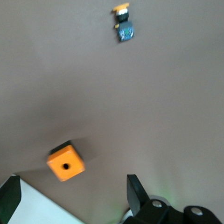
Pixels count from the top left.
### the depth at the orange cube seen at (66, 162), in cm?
49.6cm

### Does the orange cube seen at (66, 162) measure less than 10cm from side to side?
yes

